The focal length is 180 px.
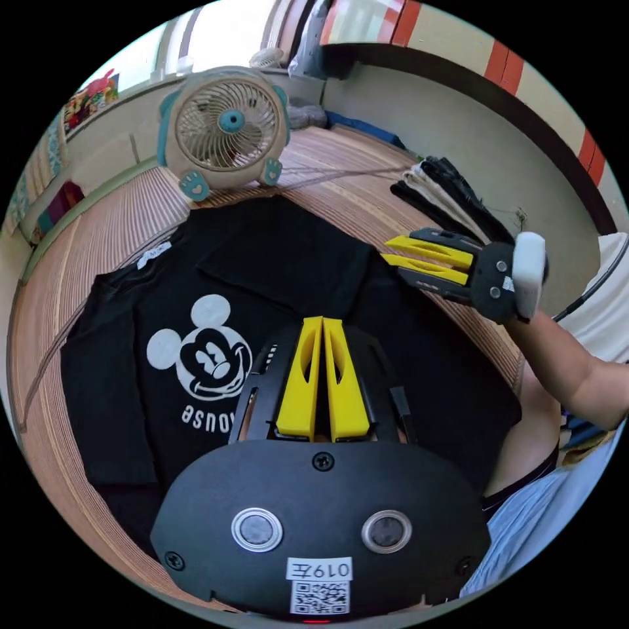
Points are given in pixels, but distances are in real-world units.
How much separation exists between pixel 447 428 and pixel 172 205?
801 millimetres

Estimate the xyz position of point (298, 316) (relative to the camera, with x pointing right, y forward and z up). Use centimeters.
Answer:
(-2.8, 26.3, 0.4)

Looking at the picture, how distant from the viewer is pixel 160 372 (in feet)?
0.616

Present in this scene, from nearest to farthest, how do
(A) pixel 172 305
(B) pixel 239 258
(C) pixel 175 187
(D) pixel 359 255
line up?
(A) pixel 172 305, (B) pixel 239 258, (D) pixel 359 255, (C) pixel 175 187

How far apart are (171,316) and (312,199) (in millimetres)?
429

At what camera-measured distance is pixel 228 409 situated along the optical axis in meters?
0.192

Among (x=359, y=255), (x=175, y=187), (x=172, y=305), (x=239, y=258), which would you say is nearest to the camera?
(x=172, y=305)

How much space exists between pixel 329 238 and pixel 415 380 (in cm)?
29.6

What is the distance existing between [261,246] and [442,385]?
400 millimetres

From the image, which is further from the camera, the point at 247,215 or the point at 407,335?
the point at 247,215

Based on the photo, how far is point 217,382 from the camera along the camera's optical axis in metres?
0.203

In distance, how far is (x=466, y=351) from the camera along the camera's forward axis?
299mm

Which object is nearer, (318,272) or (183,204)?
(318,272)

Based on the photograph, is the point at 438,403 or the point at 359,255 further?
the point at 359,255

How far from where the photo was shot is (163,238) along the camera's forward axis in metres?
0.293

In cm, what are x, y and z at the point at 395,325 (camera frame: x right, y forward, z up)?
(13.0, 29.5, -1.0)

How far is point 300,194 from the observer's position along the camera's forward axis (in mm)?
439

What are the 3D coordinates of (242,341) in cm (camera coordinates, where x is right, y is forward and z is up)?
(-10.1, 23.4, -2.9)

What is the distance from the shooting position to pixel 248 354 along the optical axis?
0.747 feet

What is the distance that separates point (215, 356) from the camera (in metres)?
0.217

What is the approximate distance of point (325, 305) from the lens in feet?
0.909

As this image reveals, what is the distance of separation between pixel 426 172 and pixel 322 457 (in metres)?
0.750

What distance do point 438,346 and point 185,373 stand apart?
40.4 cm
